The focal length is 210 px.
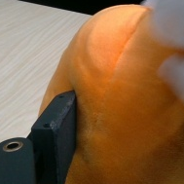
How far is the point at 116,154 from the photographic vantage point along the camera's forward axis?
0.081m

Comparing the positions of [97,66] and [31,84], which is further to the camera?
[31,84]

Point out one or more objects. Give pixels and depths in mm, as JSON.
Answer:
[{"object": "orange toy", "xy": [129, 121], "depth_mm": 80}]

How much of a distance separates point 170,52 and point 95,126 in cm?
4.1

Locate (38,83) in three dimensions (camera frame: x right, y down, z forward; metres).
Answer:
(-0.066, -0.011, 0.273)

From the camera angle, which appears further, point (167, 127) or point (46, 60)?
point (46, 60)

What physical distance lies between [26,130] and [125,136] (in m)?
0.154

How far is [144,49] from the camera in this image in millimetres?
82

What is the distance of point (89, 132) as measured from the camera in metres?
0.085

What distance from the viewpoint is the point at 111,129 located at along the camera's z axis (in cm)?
8.2

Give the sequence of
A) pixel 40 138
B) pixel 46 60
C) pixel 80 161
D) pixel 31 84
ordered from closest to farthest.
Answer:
pixel 40 138 → pixel 80 161 → pixel 31 84 → pixel 46 60

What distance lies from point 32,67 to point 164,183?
0.836 feet

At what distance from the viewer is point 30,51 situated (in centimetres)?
33.4

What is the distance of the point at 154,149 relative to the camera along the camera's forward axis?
79mm

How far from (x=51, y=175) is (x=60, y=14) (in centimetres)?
43.7

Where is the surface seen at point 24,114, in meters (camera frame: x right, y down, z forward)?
(-0.070, 0.024, 0.232)

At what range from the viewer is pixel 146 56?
0.266ft

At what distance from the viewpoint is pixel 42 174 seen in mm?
71
